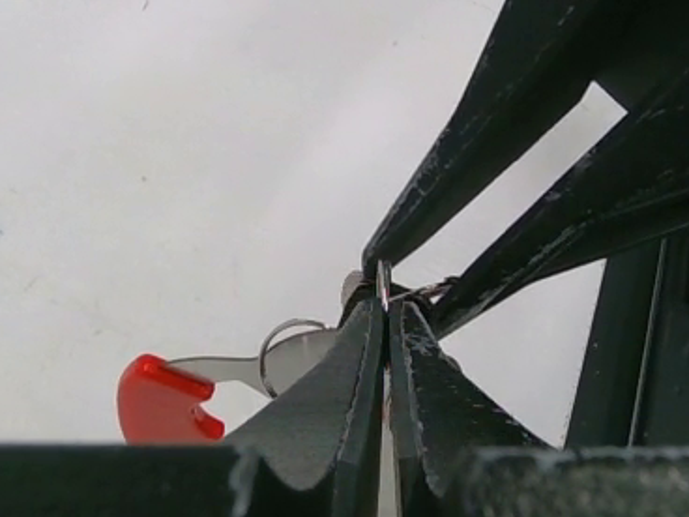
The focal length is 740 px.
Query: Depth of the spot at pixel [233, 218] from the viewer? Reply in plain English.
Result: The camera is separated from the spot at pixel [233, 218] by 16.0 in.
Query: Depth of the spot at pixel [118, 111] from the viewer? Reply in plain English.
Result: The camera is separated from the spot at pixel [118, 111] by 17.4 in.
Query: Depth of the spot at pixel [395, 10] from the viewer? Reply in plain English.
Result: The camera is separated from the spot at pixel [395, 10] by 21.5 in.
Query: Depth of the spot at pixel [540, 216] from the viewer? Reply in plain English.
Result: The camera is separated from the spot at pixel [540, 216] by 5.5 in.
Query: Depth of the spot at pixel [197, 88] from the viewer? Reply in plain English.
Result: The camera is separated from the spot at pixel [197, 88] by 18.2 in.
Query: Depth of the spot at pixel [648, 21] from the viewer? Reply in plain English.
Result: The camera is separated from the spot at pixel [648, 21] by 5.6 in.
